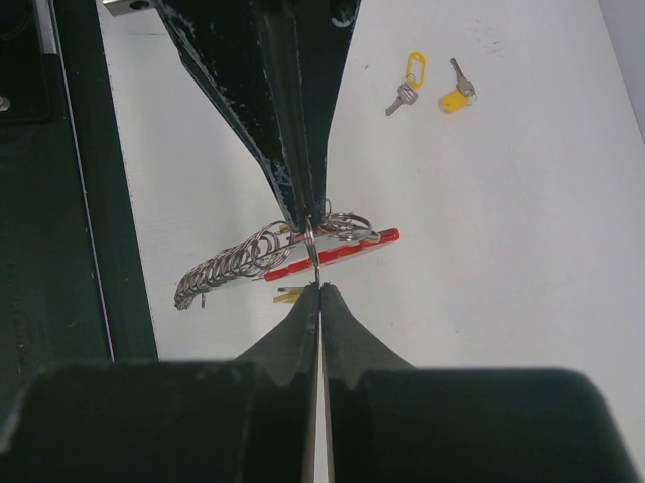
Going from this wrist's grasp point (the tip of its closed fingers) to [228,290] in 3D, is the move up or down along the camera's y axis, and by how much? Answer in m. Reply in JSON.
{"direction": "down", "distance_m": 0.023}

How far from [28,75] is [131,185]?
12.4cm

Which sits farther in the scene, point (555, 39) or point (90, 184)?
point (555, 39)

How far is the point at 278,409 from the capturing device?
0.148 feet

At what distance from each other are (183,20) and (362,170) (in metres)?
0.35

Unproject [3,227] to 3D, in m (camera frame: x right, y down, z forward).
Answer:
(-0.260, -0.015, 0.317)

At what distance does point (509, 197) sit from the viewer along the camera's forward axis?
48.4cm

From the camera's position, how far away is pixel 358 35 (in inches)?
17.99

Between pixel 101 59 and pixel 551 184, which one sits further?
pixel 551 184

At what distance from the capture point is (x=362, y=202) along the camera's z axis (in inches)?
16.62

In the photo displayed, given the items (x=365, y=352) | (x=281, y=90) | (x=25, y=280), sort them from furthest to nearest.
1. (x=25, y=280)
2. (x=281, y=90)
3. (x=365, y=352)

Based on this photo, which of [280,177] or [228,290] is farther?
[228,290]

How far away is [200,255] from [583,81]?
578mm

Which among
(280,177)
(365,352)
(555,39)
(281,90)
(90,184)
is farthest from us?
(555,39)

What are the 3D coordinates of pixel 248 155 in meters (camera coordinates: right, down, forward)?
(-0.075, -0.091, 0.393)

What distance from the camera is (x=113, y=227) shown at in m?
0.35

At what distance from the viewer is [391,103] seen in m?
0.46

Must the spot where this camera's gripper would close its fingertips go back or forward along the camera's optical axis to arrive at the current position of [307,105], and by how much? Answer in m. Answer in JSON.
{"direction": "back", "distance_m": 0.039}

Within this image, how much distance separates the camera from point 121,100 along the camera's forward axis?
36.6 cm

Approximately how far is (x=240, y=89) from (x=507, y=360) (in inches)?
17.67

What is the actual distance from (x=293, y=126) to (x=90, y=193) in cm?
30.6

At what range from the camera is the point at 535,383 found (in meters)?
0.03

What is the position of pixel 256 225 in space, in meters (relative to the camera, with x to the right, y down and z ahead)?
(-0.065, -0.020, 0.384)

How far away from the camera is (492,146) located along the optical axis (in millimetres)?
489

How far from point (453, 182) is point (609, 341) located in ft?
0.95

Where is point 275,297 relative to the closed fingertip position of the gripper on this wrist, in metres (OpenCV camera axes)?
(-0.044, 0.030, 0.223)

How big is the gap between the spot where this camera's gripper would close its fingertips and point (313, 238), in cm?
2.2
